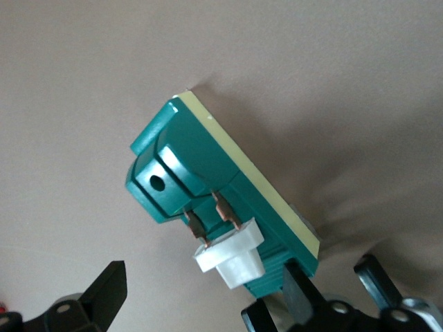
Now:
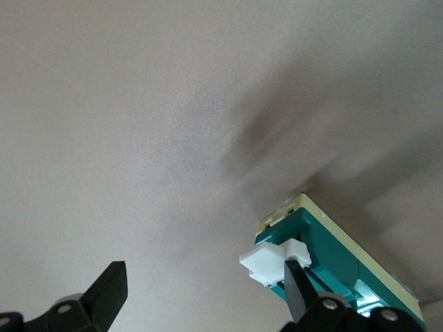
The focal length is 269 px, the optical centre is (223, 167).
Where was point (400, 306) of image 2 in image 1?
[285, 233]
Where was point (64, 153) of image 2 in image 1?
out of view
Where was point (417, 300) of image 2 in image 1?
[319, 241]
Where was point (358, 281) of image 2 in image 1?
[228, 186]
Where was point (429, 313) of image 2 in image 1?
[335, 262]
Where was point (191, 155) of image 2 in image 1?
[81, 49]
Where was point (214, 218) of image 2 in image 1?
[110, 132]
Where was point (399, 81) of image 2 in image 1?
out of view
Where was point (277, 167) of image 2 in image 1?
[163, 57]
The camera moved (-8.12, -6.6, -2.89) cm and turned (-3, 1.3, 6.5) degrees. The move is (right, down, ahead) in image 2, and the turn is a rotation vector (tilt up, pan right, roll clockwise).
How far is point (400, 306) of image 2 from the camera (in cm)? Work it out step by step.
Match in image 1: (285, 233)
Lens distortion: small
Without the rotation = (285, 233) rotated by (3, -1.3, -6.5) degrees = (284, 211)
Disparity in x = 284 - 400 = -116 px
Pixels from centre = 284 - 223 = 61 px
Depth = (focal length × move right - pixels from centre × move ahead) / disparity = (269 × (-8.12) - 61 × (-2.89)) / (-116) = (-2184.28 - (-176.29)) / (-116) = -2007.99 / (-116) = 17.3 cm
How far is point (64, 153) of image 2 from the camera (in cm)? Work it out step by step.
Match in image 1: out of view, so can't triangulate
Depth by eye ≈ 23.6 cm
